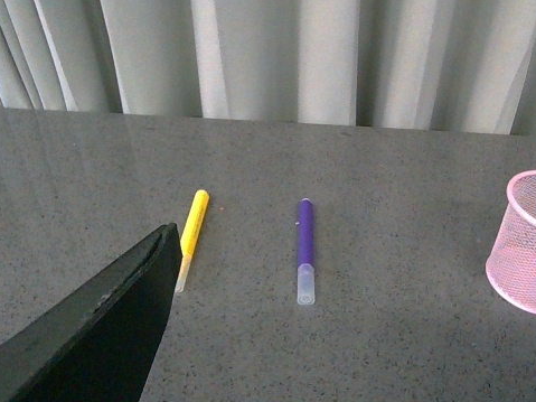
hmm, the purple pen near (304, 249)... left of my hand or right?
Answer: Left.
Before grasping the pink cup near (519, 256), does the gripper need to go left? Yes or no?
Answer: No.
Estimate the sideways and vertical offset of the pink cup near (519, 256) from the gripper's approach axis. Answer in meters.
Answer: Right by 0.165 meters, then down by 0.199 meters.
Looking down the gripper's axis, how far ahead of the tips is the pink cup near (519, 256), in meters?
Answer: 0.203 meters.
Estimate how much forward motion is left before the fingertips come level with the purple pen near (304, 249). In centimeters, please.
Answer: 25.1 centimeters.
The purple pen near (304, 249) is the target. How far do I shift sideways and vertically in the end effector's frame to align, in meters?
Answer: Left by 0.019 meters, then down by 0.233 meters.
